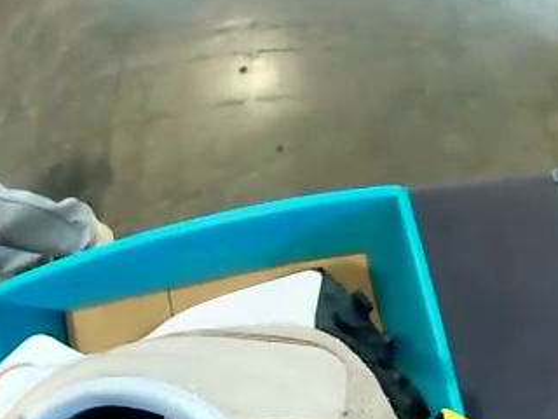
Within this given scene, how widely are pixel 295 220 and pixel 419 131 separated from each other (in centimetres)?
119.9

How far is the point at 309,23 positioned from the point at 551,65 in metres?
1.264

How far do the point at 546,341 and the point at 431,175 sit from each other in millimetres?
982

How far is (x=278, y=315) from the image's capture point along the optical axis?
0.111m

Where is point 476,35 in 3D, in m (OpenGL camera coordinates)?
(0.871, 0.909, -1.489)

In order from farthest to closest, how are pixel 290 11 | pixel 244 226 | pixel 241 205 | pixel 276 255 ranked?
1. pixel 290 11
2. pixel 241 205
3. pixel 276 255
4. pixel 244 226

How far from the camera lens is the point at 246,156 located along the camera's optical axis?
1284mm

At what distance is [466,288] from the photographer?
0.364 meters

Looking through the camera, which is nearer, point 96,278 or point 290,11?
point 96,278

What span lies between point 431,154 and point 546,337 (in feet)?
3.390

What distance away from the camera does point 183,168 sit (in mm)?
1281

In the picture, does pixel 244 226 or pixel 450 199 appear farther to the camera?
pixel 450 199

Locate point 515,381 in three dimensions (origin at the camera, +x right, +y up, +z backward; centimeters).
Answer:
(26.5, -19.8, -32.5)

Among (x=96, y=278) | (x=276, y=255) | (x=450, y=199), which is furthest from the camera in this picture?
(x=450, y=199)

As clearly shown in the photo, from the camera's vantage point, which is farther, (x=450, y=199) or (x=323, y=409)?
(x=450, y=199)

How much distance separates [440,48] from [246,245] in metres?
1.565

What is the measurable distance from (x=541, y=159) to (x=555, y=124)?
255 millimetres

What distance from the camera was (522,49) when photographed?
1480mm

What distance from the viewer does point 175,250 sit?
0.874ft

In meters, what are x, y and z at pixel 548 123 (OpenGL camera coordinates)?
(1.180, 0.464, -1.334)

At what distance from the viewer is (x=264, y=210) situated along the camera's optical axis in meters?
0.245

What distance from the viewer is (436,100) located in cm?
135.4

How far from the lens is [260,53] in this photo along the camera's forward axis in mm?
1433
